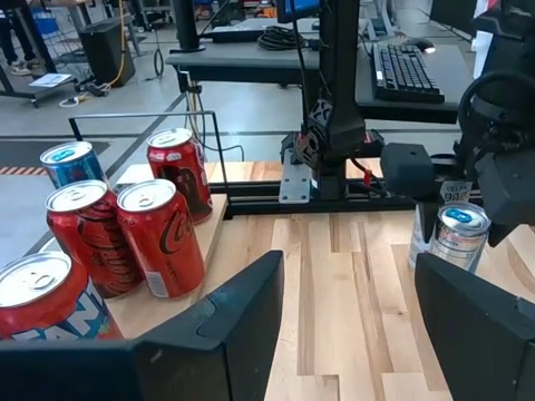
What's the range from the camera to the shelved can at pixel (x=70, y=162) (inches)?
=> Maybe 15.4 inches.
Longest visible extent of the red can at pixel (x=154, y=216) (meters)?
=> That's around 0.126 meters.
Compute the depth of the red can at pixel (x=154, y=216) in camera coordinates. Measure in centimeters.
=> Its depth is about 33.3 centimeters.
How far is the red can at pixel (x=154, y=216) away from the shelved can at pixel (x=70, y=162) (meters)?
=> Somewhere around 0.143 meters.
